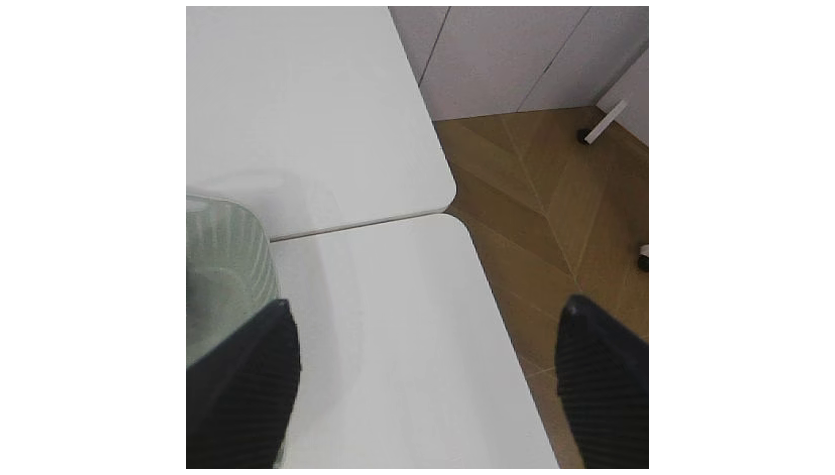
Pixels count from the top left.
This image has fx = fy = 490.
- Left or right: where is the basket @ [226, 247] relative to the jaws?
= left
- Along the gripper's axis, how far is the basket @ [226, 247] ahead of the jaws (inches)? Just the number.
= 10.5
